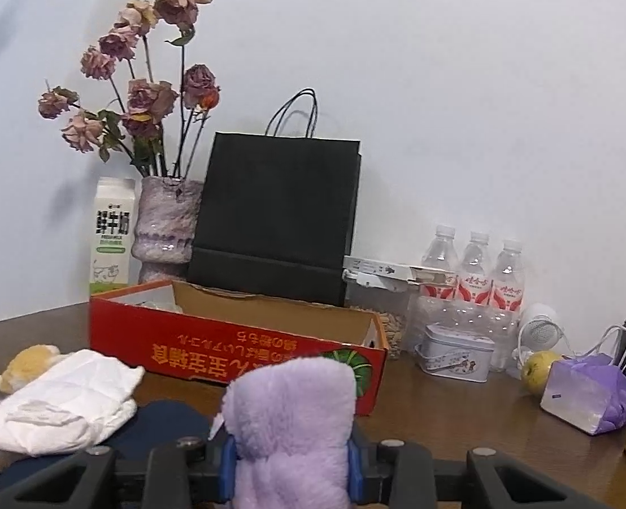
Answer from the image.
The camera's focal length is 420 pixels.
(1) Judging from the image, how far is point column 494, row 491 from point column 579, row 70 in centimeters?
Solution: 89.3
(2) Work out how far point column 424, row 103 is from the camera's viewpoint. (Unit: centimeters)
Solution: 72.6
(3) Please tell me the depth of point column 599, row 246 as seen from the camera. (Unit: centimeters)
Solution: 66.4
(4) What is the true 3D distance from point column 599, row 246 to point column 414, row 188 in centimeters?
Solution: 37.5
